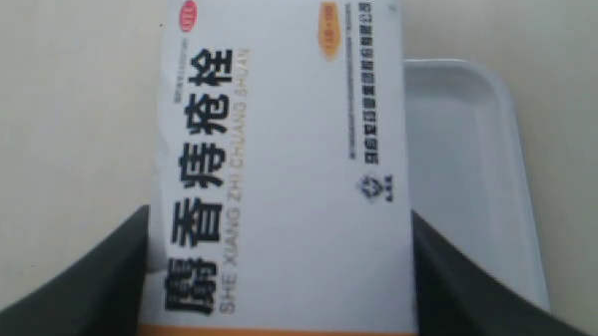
What's the lateral misalignment of the box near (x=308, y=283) relative to the jaws?
0.004 meters to the right

What left-right shift would put the TCP in line with the tray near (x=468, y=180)?
0.099 meters to the right

if the hand moves 0.26 meters straight ahead, does it still fall short of the tray
Return a boolean.
false

